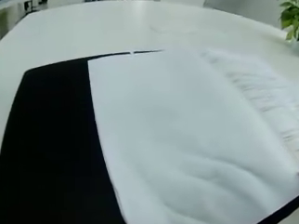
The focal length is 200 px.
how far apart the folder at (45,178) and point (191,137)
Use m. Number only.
0.140
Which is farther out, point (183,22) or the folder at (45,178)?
point (183,22)
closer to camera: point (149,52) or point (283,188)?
point (283,188)
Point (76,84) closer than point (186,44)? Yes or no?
yes
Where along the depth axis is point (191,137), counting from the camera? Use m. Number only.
0.183
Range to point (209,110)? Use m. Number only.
0.217
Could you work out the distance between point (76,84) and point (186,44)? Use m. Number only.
0.255
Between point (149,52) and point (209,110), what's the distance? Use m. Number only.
0.178
